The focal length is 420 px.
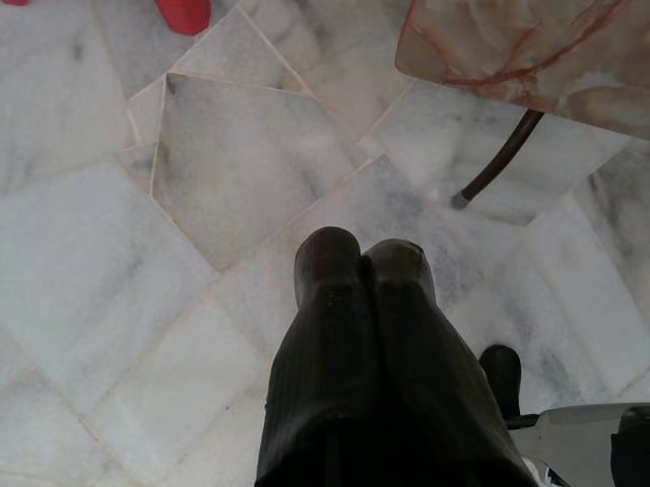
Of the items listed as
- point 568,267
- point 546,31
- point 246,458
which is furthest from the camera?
point 568,267

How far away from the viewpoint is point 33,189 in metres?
0.649

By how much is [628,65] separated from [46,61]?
789 mm

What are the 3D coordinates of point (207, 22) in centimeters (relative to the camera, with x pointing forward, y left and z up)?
(69.0, 18.8, 36.7)

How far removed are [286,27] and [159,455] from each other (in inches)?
27.85

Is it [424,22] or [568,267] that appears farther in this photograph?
[568,267]

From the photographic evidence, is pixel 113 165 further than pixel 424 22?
Yes

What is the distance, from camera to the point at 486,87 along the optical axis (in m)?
0.423

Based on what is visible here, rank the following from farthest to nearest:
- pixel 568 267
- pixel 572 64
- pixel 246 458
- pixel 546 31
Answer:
pixel 568 267 → pixel 246 458 → pixel 572 64 → pixel 546 31

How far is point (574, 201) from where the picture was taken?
27.11 inches

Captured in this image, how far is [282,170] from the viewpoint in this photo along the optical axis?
66.9 cm

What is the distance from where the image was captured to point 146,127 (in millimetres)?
668

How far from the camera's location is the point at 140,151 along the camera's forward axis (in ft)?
2.175

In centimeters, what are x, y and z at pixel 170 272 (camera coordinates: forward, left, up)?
(64.3, 23.3, -4.6)

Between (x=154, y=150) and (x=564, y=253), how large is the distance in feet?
2.255

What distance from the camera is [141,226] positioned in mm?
649

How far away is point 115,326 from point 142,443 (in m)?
0.179

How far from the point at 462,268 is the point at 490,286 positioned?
53 mm

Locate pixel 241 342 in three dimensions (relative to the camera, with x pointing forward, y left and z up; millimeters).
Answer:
(634, 122, -152)

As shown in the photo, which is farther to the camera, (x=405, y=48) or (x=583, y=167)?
(x=583, y=167)

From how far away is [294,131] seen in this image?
67.8 centimetres

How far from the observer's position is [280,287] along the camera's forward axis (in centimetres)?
64.6

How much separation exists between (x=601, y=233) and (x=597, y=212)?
37 millimetres
